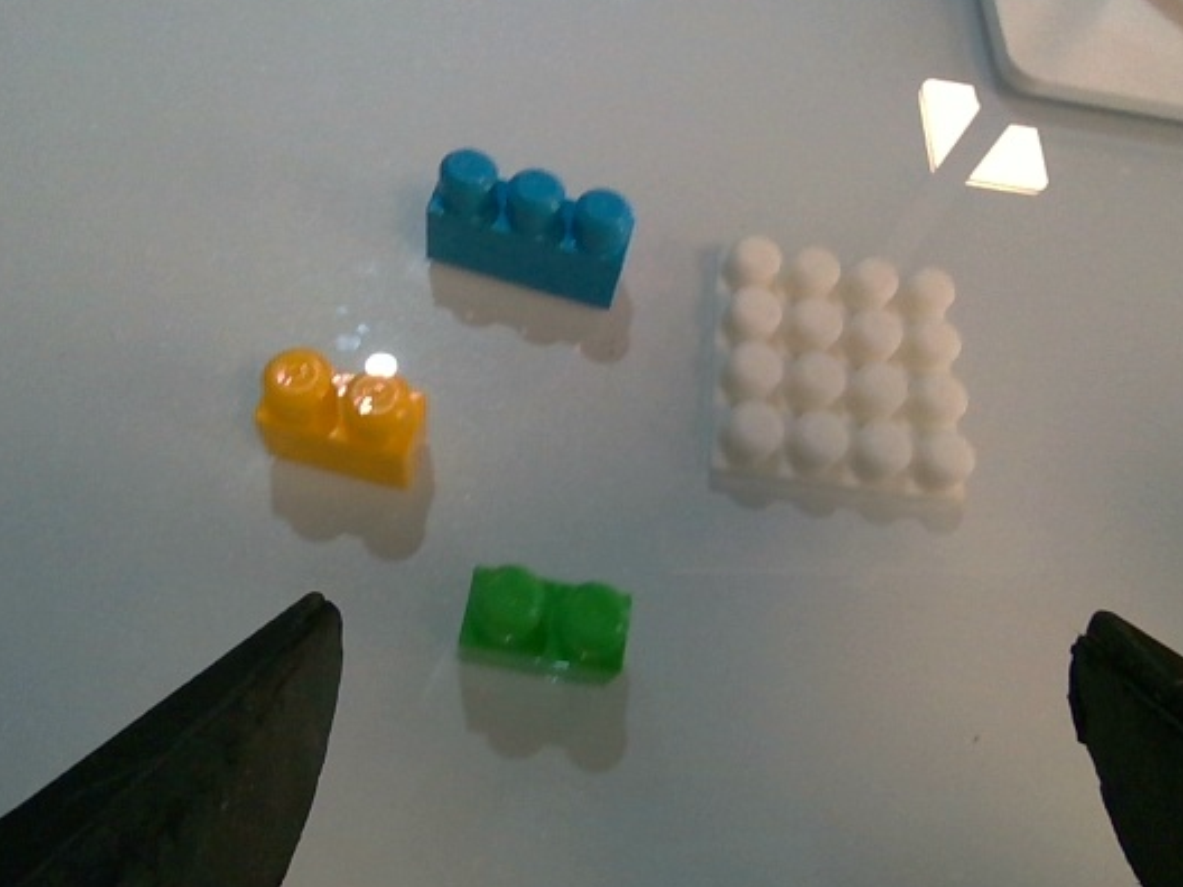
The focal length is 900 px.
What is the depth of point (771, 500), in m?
0.42
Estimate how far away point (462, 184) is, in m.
0.39
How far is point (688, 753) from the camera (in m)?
0.36
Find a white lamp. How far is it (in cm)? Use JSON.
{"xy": [1112, 23], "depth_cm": 60.7}
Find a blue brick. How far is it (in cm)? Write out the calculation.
Location: (516, 231)
Edges: (430, 198), (624, 254)
Apparent size = sqrt((624 - 430)**2 + (254 - 198)**2) = 202 px
Physical size ~ 9.1 cm
Distance = focal length * physical size / apparent size = 900 * 9.1 / 202 = 40.5 cm
